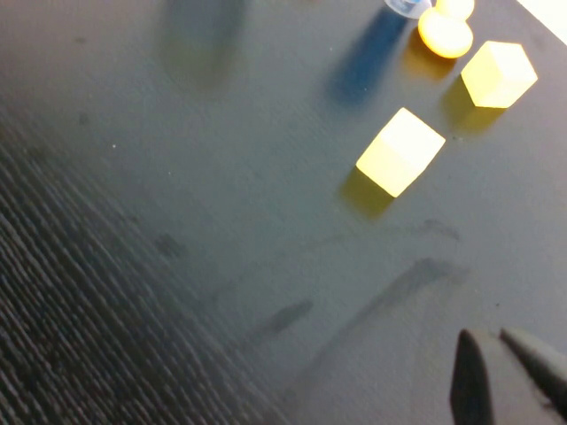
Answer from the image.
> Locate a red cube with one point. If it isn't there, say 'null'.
null
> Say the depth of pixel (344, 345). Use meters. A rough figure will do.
0.31 meters
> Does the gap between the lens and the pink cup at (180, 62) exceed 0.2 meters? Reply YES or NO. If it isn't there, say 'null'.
null
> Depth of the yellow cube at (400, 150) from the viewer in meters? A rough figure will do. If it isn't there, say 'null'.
0.34 meters
